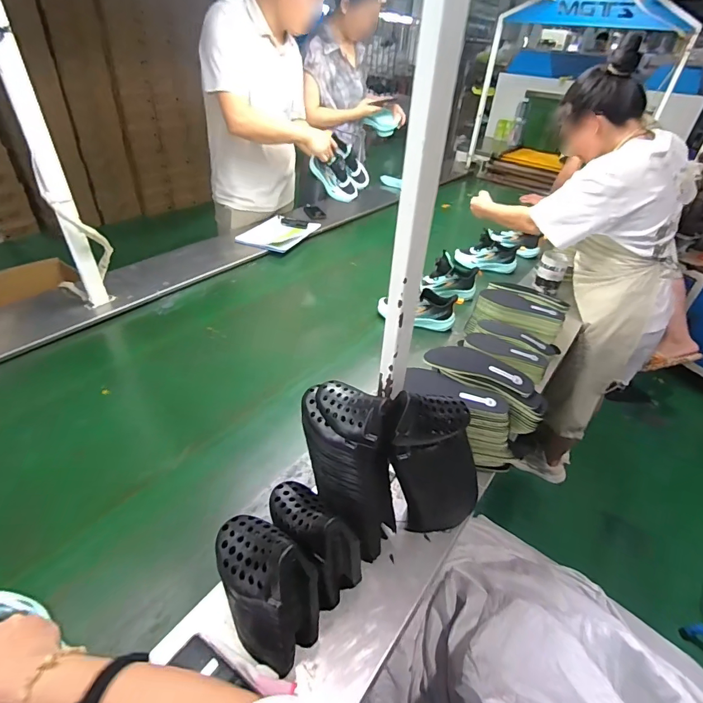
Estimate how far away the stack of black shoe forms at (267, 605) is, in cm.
49.2
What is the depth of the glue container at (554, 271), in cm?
132.8
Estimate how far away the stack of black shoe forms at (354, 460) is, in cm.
60.9
